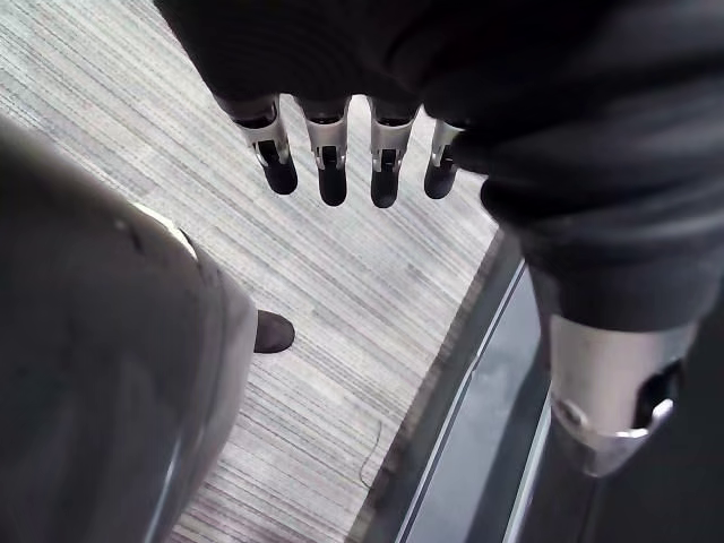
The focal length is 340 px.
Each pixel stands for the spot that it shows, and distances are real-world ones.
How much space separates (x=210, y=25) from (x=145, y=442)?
14.9cm

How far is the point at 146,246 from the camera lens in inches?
5.75

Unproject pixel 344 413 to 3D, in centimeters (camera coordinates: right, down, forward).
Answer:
(-4.8, 22.5, 58.9)

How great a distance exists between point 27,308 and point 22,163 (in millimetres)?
44

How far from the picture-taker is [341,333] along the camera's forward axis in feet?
2.005

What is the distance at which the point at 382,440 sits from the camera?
0.608m

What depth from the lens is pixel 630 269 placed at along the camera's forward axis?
6.1cm

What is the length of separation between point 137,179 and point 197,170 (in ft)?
0.279

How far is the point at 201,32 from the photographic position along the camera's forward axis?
0.074m

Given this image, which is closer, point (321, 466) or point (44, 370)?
point (44, 370)

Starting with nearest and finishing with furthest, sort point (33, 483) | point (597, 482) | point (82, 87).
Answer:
point (33, 483) < point (82, 87) < point (597, 482)

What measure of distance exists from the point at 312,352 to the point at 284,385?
0.224 ft

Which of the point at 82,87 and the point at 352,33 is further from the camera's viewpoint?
the point at 82,87

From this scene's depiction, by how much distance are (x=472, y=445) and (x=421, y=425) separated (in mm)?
99

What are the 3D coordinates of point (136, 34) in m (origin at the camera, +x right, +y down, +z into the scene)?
(-0.383, -0.400, 0.554)

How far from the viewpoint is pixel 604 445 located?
0.084 meters

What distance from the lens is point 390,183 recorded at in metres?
0.183

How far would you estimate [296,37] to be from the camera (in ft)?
0.235

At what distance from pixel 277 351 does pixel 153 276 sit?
43.0 centimetres

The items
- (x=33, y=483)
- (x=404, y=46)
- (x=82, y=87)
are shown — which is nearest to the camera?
(x=404, y=46)

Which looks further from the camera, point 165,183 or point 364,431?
point 364,431

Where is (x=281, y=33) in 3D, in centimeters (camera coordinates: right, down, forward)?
(-1.9, -5.1, 7.2)

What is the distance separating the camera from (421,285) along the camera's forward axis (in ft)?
2.291
